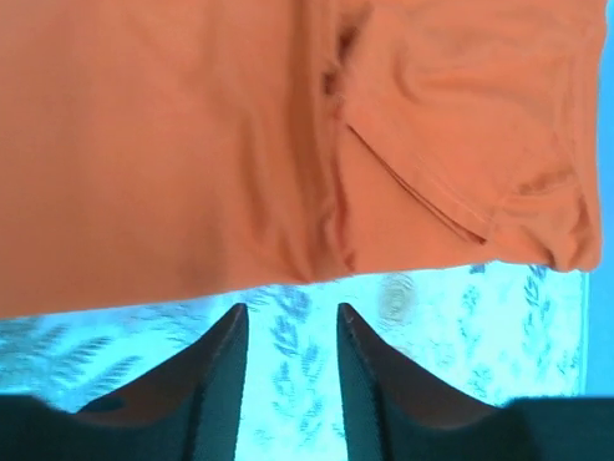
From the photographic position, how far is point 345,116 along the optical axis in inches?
10.42

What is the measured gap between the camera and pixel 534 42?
34.0 cm

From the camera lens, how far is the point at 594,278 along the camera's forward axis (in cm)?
39.5

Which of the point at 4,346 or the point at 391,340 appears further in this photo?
the point at 391,340

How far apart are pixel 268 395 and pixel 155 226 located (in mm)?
117

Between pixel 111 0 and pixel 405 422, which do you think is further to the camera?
pixel 111 0

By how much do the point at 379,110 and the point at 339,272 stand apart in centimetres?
9.6

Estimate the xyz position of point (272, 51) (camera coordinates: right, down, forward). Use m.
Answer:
(-0.018, -0.090, 0.249)

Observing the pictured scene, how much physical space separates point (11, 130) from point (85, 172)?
0.033m

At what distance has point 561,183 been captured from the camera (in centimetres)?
35.2

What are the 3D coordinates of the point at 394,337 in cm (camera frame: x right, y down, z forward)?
(5.5, 6.8, 31.1)

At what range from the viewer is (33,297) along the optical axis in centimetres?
20.8

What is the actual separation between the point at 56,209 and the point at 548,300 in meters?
0.342

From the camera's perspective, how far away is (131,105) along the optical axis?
222 mm

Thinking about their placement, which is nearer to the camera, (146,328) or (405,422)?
(405,422)

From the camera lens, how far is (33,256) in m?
0.207

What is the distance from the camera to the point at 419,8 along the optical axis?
0.960 ft

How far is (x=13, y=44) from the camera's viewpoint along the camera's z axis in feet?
0.655

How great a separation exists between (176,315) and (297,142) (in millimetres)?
109

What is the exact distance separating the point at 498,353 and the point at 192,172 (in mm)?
254

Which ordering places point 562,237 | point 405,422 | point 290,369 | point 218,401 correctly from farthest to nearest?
point 562,237
point 290,369
point 218,401
point 405,422

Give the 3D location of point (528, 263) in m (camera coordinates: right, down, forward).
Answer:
(0.155, 0.023, 0.344)

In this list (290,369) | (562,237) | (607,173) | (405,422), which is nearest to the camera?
(405,422)
